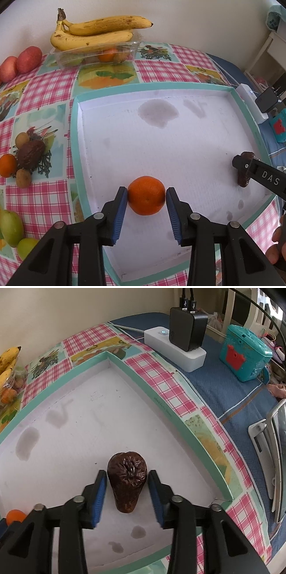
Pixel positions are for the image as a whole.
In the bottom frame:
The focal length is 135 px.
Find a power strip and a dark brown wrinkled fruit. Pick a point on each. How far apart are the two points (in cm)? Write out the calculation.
Power strip: at (185, 359), depth ≈ 15.9 cm
Dark brown wrinkled fruit: at (127, 486), depth ≈ 10.4 cm
Offset in the image plane ≈ 17.7 cm
Depth offset = 15.9 - 10.4 = 5.5 cm
Total distance = √(offset in the image plane² + depth offset²) = √(17.7² + 5.5²) = 18.5 cm
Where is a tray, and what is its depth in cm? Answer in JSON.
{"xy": [127, 423], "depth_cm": 14.9}
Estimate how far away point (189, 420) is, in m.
0.15
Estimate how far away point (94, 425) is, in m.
0.15
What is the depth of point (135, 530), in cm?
11.3
